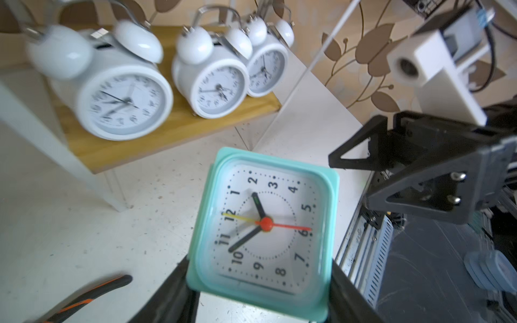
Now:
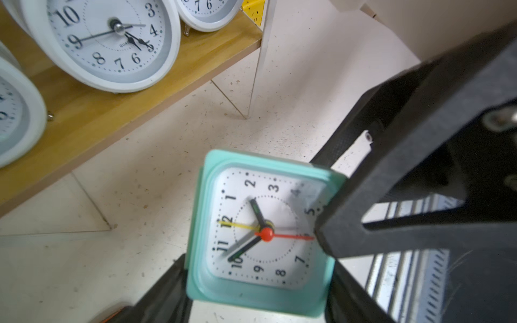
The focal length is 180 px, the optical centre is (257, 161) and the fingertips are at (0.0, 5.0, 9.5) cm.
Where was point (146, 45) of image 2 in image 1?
[225, 97]
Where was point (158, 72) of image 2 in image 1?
[224, 112]
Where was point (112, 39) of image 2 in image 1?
[213, 92]
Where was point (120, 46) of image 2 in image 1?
[213, 95]
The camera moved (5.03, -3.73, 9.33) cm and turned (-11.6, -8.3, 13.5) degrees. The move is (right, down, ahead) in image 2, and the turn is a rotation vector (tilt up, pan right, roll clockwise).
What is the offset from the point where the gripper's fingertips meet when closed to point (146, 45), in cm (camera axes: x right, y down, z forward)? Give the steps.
Same point in image 1: (225, 97)
Lens distortion: small
Corrected for the turn = (225, 97) rotated by (11.6, 8.3, -13.5) degrees = (230, 62)
Parallax in x = 230 - 146 = 84 px
Pixels from centre = 230 - 257 = -27 px
Depth = (focal length * move right - pixels from centre * move ahead) / parallax = (180 * 5.03 - (-27) * 9.33) / 84 = (905.4 - (-251.91)) / 84 = 1157.31 / 84 = 13.8 cm
Right of the camera: about -8.5 cm
Down from the camera: about -8.4 cm
From the fingertips = (right, down, depth) - fingertips = (-8.5, -8.4, 13.8) - (0.0, 5.0, 9.5) = (-8.5, -13.4, 4.3) cm
Between the fingers? no
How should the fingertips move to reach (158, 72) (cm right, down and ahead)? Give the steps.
Same point in image 1: (224, 112)
Lens distortion: small
Corrected for the turn = (224, 112) rotated by (11.6, 8.3, -13.5) degrees = (233, 79)
Parallax in x = 233 - 158 = 75 px
Pixels from centre = 233 - 257 = -24 px
Depth = (focal length * move right - pixels from centre * move ahead) / parallax = (180 * 5.03 - (-24) * 9.33) / 75 = (905.4 - (-223.92)) / 75 = 1129.32 / 75 = 15.1 cm
Right of the camera: about -8.3 cm
Down from the camera: about -7.0 cm
From the fingertips = (right, down, depth) - fingertips = (-8.3, -7.0, 15.1) - (0.0, 5.0, 9.5) = (-8.3, -12.0, 5.6) cm
Between the fingers? no
